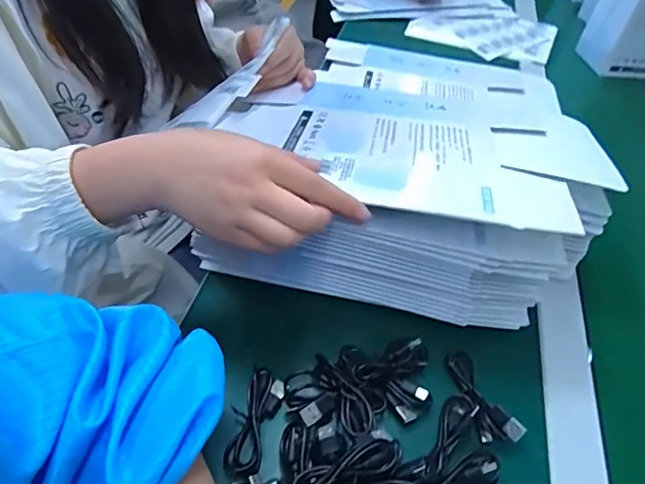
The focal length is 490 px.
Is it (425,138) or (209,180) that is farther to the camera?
(425,138)

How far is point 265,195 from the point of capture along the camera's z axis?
1.011 ft

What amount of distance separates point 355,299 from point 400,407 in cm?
10.1

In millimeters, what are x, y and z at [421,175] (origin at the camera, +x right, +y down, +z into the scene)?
(76, -51, 381)

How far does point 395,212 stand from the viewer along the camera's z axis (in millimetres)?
353

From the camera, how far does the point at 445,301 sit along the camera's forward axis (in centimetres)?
40.8

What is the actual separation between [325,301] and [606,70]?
69.1cm

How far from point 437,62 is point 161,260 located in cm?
51.2

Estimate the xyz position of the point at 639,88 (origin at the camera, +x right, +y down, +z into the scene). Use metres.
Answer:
(0.578, -0.279, 0.900)

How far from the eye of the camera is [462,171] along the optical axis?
39.1 centimetres

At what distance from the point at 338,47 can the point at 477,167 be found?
45.0 cm

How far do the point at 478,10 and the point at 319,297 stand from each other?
2.399 feet

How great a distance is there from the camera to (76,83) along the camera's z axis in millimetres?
459

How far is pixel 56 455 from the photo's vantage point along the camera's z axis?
8.80 inches

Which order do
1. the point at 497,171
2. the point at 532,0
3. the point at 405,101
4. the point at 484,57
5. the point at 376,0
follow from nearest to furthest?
the point at 497,171, the point at 405,101, the point at 484,57, the point at 376,0, the point at 532,0

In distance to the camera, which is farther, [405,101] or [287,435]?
[405,101]

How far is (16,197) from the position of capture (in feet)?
1.063

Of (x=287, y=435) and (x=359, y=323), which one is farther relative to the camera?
(x=359, y=323)

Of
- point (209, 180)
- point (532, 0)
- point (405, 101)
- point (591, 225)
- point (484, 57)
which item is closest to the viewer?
point (209, 180)

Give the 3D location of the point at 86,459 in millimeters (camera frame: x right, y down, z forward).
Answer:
(-112, 103, 234)

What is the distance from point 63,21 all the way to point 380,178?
0.323 metres

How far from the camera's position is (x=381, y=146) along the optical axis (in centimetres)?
41.7

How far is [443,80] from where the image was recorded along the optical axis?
71.7 cm
